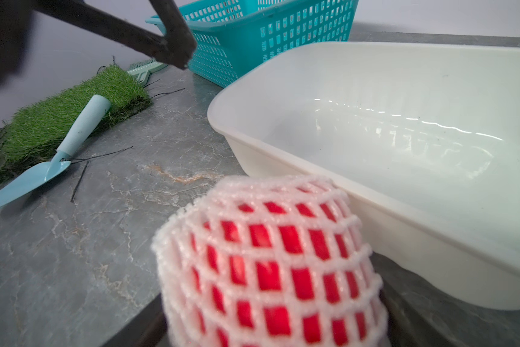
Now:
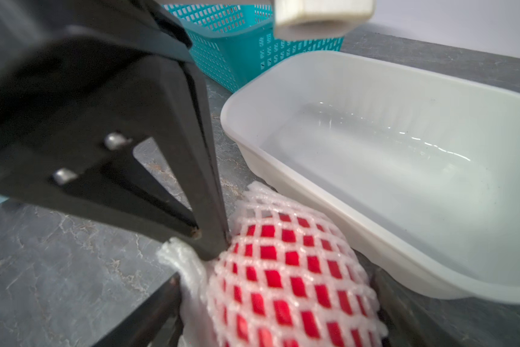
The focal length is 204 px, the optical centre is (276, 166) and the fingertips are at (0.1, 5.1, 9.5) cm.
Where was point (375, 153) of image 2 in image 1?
[386, 143]
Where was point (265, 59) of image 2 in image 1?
[268, 52]
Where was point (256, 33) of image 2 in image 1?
[256, 20]
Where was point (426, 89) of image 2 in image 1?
[436, 63]
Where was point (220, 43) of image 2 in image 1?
[220, 35]
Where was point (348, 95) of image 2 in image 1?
[349, 87]
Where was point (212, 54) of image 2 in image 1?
[213, 52]
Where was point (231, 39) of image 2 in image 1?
[231, 27]
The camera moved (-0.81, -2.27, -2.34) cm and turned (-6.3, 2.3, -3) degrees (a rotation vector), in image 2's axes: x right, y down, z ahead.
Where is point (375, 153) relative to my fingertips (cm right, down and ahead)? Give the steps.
Same point in image 1: (386, 143)
Lens distortion: small
Corrected for the turn = (386, 143) rotated by (6.3, -2.3, 3) degrees = (379, 126)
Parallax in y = 126 - 153 = -27 px
Pixels from centre = 126 - 166 = -40 px
Depth = (focal length * move down - pixels from centre * move ahead) / parallax = (204 * (-2.27) - (-40) * (-2.34)) / (-27) = (-463.08 - 93.6) / (-27) = -556.68 / (-27) = 20.6 cm
Right of the camera = (x - centre x) * depth / focal length = (375 - 276) * 20.6 / 204 = 10.0 cm
Down from the camera = (y - centre y) * depth / focal length = (153 - 166) * 20.6 / 204 = -1.3 cm
Offset = (right, down, depth) - fingertips = (10.0, -1.3, 20.6) - (0.1, 5.1, 9.5) = (9.9, -6.4, 11.1) cm
Between the fingers? no
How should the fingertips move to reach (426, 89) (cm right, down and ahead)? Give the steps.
Same point in image 1: (436, 63)
Lens distortion: small
Corrected for the turn = (436, 63) rotated by (6.3, -2.3, 3) degrees = (438, 46)
Parallax in y = 46 - 89 = -43 px
Pixels from centre = 46 - 166 = -120 px
Depth = (focal length * move down - pixels from centre * move ahead) / parallax = (204 * (-2.27) - (-120) * (-2.34)) / (-43) = (-463.08 - 280.8) / (-43) = -743.88 / (-43) = 17.3 cm
Right of the camera ≈ 12.7 cm
Down from the camera ≈ -6.1 cm
Offset = (right, down, depth) - fingertips = (12.7, -6.1, 17.3) - (0.1, 5.1, 9.5) = (12.6, -11.2, 7.8) cm
Between the fingers? no
